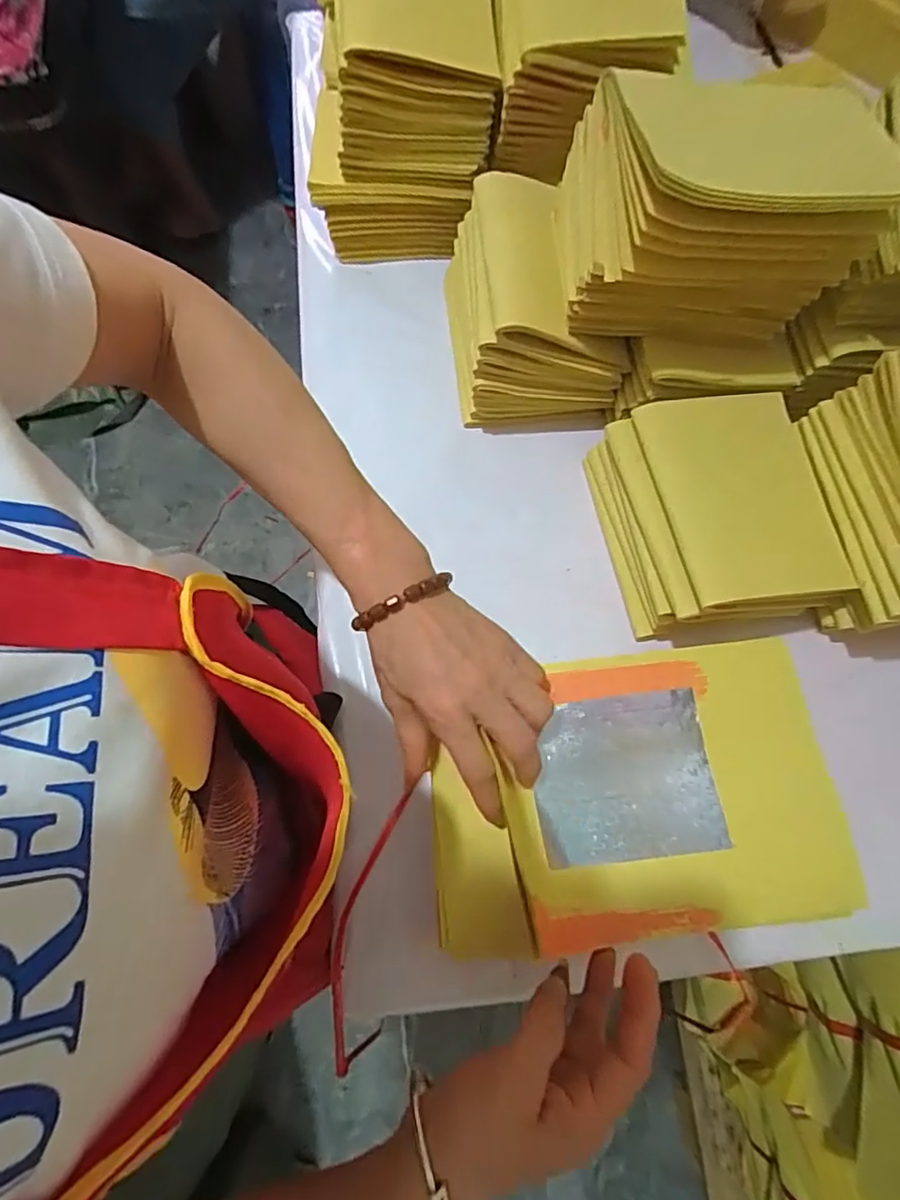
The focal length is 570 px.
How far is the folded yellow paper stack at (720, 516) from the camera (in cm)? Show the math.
Endpoints: (682, 399), (750, 618)
Real size ≈ 16.7 cm
Apparent size = √((750 − 682)² + (618 − 399)²) = 229 px
Depth = focal length × real size / apparent size = 570 × 16.7 / 229 = 41.6 cm
